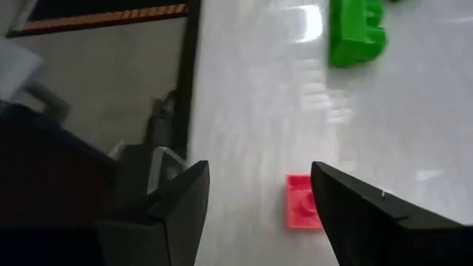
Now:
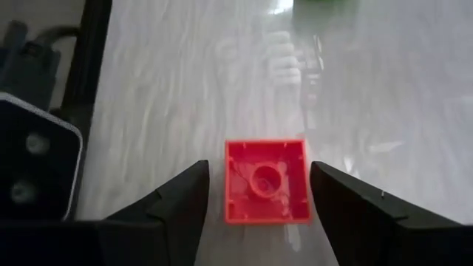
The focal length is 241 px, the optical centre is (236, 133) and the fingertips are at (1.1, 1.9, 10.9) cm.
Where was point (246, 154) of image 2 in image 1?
[301, 184]
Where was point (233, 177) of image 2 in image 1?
[292, 199]
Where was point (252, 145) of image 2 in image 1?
[305, 178]
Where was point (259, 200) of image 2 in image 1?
[308, 214]
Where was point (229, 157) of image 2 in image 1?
[290, 185]
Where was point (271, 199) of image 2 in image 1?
[316, 212]
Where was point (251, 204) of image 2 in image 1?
[303, 216]
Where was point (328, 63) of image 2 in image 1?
[357, 112]
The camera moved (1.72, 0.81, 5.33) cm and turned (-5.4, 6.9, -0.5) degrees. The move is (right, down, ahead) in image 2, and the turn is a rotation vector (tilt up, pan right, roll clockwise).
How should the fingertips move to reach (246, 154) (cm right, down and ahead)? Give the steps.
In image 1: (301, 184)
Lens distortion: small
With the camera's turn undone = (301, 184) rotated by (5.4, -6.9, 0.5) degrees = (270, 160)
Shift in x = 270 - 246 = 24 px
Pixels from centre = 270 - 236 = 34 px
Depth = (focal length * move right - pixels from centre * move ahead) / shift = (241 * 1.72 - 34 * 5.33) / 24 = (414.52 - 181.22) / 24 = 233.3 / 24 = 9.7 cm
Right of the camera = (x - centre x) * depth / focal length = (246 - 236) * 9.7 / 241 = 0.4 cm
Down from the camera = (y - centre y) * depth / focal length = (154 - 133) * 9.7 / 241 = 0.8 cm
From the fingertips = (right, down, depth) - fingertips = (0.4, 0.8, 9.7) - (1.1, 1.9, 10.9) = (-0.7, -1.1, -1.2) cm
Between the fingers? maybe
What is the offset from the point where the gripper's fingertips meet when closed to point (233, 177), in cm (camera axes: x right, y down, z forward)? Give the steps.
In image 1: (292, 199)
Lens distortion: small
With the camera's turn undone = (292, 199) rotated by (5.4, -6.9, 0.5) degrees = (261, 174)
Shift in x = 261 - 233 = 28 px
Pixels from centre = 261 - 236 = 25 px
Depth = (focal length * move right - pixels from centre * move ahead) / shift = (241 * 1.72 - 25 * 5.33) / 28 = (414.52 - 133.25) / 28 = 281.27 / 28 = 10.0 cm
Right of the camera = (x - centre x) * depth / focal length = (233 - 236) * 10.0 / 241 = -0.1 cm
Down from the camera = (y - centre y) * depth / focal length = (177 - 133) * 10.0 / 241 = 1.8 cm
From the fingertips = (right, down, depth) - fingertips = (-0.1, 1.8, 10.0) - (1.1, 1.9, 10.9) = (-1.2, -0.1, -0.9) cm
Between the fingers? yes
